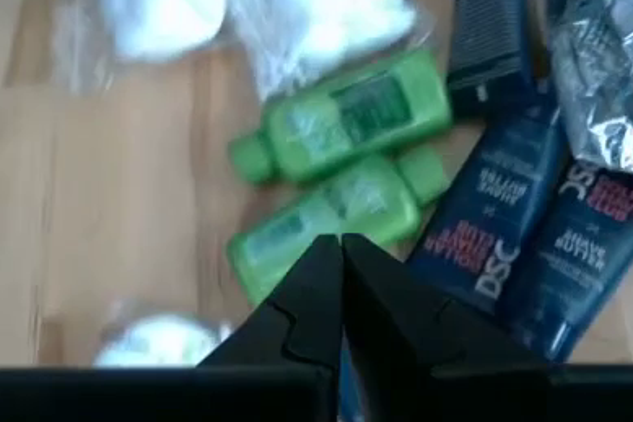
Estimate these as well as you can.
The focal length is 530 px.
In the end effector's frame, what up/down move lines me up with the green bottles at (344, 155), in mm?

23 down

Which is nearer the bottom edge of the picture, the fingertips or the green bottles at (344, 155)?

the fingertips

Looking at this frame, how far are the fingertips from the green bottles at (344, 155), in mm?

126

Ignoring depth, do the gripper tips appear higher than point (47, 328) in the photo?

yes

